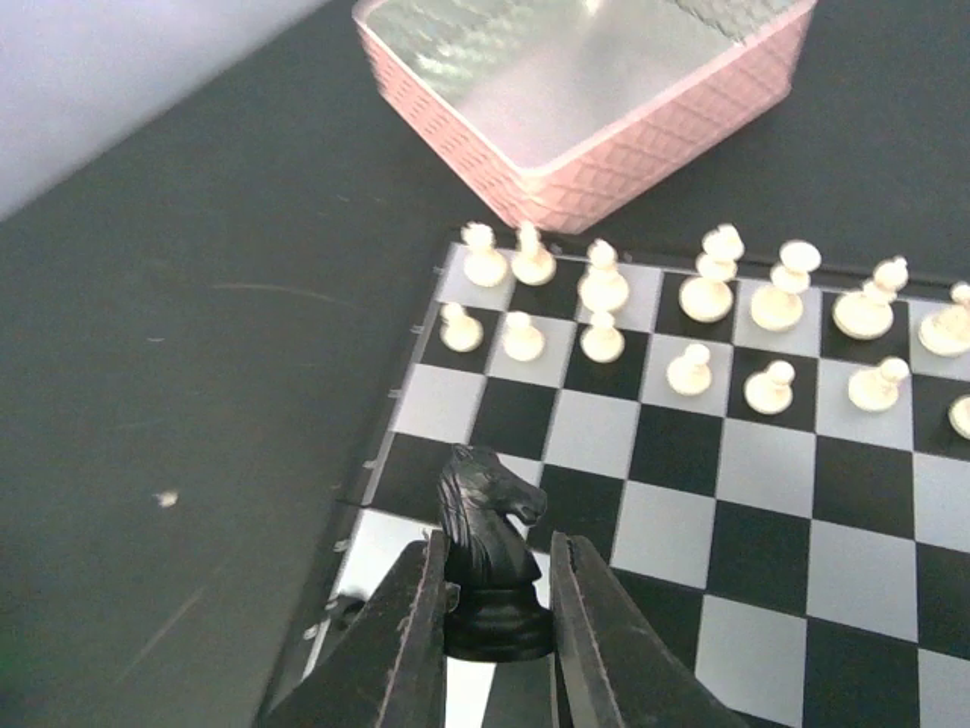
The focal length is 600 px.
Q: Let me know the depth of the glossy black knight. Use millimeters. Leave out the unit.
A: 88
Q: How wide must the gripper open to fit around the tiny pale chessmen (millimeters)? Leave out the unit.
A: 16
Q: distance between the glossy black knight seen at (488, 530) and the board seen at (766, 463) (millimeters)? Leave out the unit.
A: 161
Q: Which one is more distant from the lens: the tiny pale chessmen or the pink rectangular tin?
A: pink rectangular tin
